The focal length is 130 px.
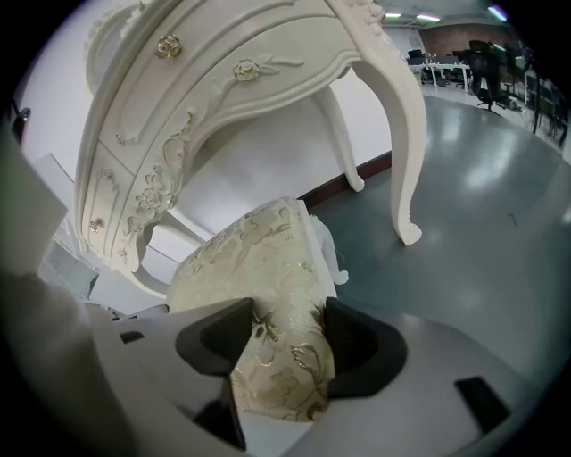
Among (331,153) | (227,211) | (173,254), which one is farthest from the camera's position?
(173,254)

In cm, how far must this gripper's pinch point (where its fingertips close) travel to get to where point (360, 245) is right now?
51.9

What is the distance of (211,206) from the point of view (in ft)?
2.33

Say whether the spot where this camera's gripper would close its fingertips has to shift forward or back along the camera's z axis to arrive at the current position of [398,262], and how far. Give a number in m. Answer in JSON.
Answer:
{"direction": "forward", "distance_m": 0.294}

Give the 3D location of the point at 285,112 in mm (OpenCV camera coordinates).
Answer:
(-5, -483, 434)

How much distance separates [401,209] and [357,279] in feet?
0.96

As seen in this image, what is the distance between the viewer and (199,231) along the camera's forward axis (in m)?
0.82

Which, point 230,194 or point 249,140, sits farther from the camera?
point 230,194

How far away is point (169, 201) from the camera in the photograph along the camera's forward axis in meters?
0.20

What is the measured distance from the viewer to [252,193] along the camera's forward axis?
69.6 centimetres

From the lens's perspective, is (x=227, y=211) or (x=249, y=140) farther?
(x=227, y=211)

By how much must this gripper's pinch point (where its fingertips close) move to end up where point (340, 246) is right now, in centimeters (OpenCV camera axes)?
(24.4, 1.5, 46.5)

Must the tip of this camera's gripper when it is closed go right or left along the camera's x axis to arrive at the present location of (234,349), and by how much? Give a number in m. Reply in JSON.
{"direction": "left", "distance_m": 0.028}

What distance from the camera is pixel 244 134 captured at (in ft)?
1.56

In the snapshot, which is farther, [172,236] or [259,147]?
[172,236]

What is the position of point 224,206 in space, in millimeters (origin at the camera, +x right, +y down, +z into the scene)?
(-366, -146, 730)

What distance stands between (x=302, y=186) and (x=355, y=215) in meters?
0.32

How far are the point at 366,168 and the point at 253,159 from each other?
23.00 inches

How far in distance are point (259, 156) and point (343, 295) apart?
68.5 centimetres

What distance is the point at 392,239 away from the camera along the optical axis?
1.495ft

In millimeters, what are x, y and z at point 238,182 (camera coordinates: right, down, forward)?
(-248, -251, 638)

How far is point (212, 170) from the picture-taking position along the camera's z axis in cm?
56.2

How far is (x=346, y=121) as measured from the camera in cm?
45.8

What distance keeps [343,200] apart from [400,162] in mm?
460

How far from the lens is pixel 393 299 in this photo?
35.0 centimetres

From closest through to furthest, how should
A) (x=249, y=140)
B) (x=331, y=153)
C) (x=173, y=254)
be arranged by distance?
1. (x=249, y=140)
2. (x=331, y=153)
3. (x=173, y=254)

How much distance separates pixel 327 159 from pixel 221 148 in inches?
19.75
